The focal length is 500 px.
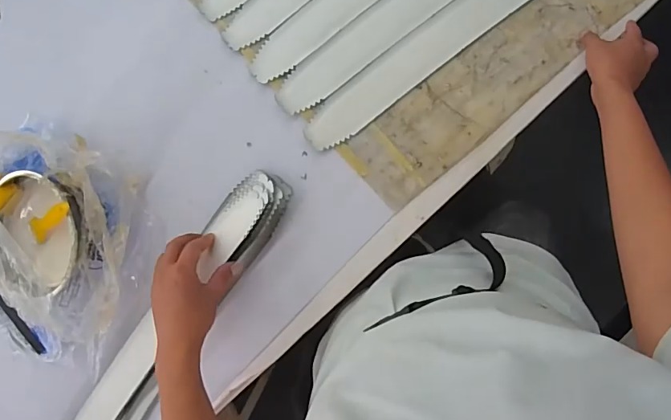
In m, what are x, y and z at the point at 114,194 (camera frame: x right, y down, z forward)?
(-0.275, -0.024, 0.575)

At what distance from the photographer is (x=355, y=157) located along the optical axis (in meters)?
0.588

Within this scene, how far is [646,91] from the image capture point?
54.72 inches

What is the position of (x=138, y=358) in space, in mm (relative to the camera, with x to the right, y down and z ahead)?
(-274, 197, 621)

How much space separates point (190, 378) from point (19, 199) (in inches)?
14.24

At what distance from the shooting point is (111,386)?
630mm

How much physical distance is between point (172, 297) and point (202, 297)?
3.6 centimetres

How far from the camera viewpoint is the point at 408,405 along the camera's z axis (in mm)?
328

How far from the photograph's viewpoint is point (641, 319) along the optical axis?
1.107 feet

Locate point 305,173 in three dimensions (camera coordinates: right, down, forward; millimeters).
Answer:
(-36, -44, 595)

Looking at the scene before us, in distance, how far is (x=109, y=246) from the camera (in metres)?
0.559

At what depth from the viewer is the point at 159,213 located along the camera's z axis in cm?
60.8

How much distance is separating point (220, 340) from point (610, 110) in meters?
0.545

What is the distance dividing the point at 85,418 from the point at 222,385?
0.800ft

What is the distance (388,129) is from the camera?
579mm

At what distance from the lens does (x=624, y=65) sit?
0.457 m
